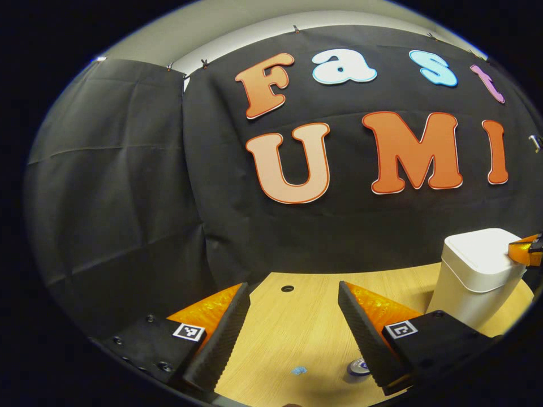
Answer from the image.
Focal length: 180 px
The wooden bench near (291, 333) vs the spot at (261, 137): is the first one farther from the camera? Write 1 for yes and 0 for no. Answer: 0
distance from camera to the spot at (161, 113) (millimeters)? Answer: 518 mm
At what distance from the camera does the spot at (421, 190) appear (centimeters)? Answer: 39.5 cm
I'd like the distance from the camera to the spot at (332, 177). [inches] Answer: 19.7 in
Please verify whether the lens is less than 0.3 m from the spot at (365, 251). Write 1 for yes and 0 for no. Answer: 0
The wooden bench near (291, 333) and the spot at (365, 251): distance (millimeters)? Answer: 379 mm
